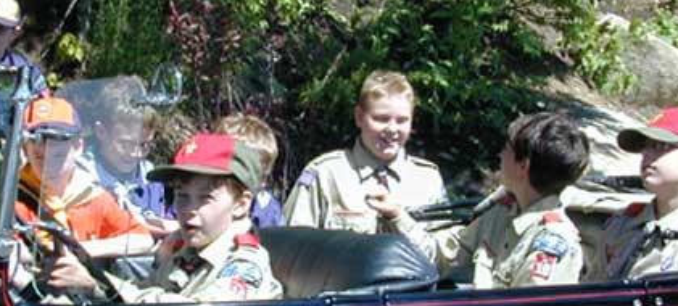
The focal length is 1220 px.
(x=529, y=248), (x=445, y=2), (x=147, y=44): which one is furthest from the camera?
(x=445, y=2)

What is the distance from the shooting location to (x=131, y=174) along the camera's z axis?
334 centimetres

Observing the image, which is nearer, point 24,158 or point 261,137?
point 24,158

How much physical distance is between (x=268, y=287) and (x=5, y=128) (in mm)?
894

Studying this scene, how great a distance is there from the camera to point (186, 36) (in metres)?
7.49

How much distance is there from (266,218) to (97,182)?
1813 mm

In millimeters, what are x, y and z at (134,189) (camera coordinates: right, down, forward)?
(-646, 115, 3845)

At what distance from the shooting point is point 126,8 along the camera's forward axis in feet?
25.2

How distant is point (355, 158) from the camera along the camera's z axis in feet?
15.8

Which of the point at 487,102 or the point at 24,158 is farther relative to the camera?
the point at 487,102

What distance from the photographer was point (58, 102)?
129 inches

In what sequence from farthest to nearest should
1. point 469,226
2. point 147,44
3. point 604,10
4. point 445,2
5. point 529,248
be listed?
point 604,10
point 445,2
point 147,44
point 469,226
point 529,248

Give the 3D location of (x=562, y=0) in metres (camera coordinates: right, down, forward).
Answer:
(1.46, -1.00, 8.06)

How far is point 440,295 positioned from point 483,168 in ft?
17.2

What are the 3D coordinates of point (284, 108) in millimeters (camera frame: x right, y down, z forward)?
(-361, -292, 8060)

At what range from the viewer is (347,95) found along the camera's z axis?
26.0 feet

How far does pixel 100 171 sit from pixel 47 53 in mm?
4757

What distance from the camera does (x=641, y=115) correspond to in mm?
9864

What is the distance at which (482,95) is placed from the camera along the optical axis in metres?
8.31

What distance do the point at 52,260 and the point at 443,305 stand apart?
38.5 inches

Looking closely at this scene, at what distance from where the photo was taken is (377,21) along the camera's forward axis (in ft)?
28.2

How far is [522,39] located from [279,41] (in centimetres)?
169

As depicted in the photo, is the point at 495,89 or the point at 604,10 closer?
the point at 495,89
